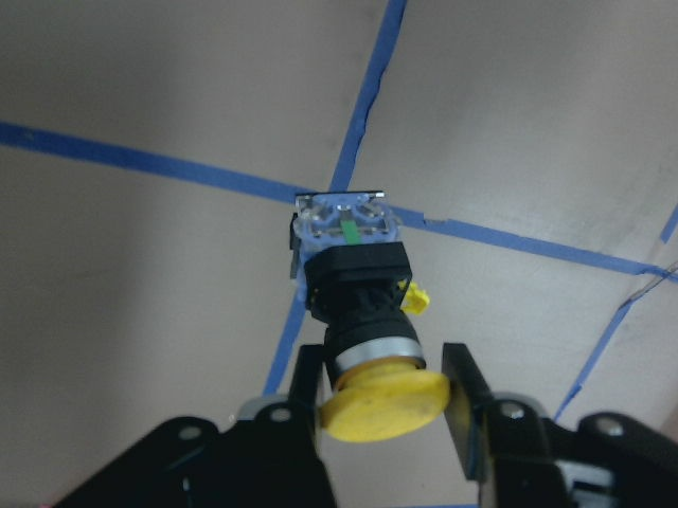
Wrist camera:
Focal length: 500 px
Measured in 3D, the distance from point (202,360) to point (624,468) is 24.3cm.
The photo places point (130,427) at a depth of 30.4cm.
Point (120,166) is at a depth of 22.1cm.
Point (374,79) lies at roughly 23.1cm from the camera.
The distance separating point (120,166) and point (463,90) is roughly 16.6cm.
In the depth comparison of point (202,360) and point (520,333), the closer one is point (202,360).
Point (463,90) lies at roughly 24.6cm from the camera.
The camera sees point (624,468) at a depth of 9.3cm.
